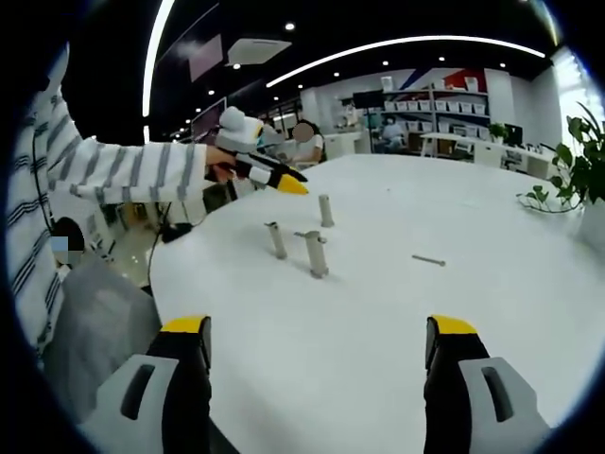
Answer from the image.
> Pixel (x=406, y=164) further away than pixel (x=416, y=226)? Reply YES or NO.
YES
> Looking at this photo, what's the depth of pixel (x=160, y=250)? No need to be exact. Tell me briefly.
Estimated at 44 centimetres.
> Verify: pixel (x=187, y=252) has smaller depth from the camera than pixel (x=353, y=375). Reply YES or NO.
NO
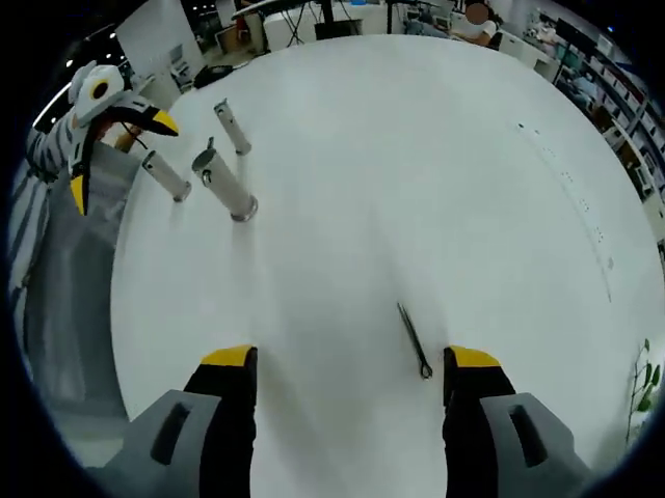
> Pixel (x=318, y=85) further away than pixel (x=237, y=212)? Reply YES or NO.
YES
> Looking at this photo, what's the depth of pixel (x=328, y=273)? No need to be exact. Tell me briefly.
Estimated at 14 centimetres.
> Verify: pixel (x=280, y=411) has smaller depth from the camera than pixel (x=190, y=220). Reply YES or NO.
YES
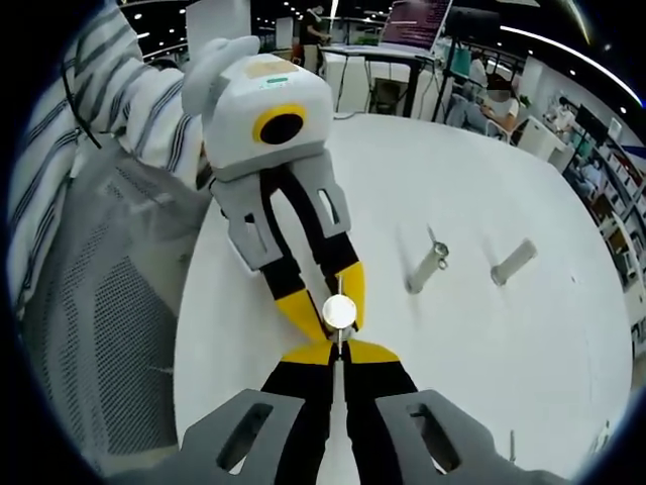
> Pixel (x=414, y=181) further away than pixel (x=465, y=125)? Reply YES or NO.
NO
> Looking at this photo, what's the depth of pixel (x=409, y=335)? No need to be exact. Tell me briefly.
Estimated at 17 centimetres.
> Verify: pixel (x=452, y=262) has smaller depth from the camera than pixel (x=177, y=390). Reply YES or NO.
NO
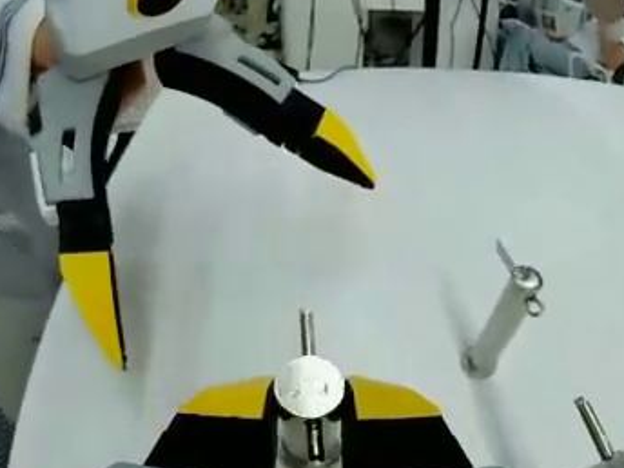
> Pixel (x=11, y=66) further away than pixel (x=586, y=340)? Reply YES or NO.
NO
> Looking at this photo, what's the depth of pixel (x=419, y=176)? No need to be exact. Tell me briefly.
Estimated at 29 centimetres.
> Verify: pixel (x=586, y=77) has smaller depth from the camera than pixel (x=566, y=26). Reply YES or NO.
YES
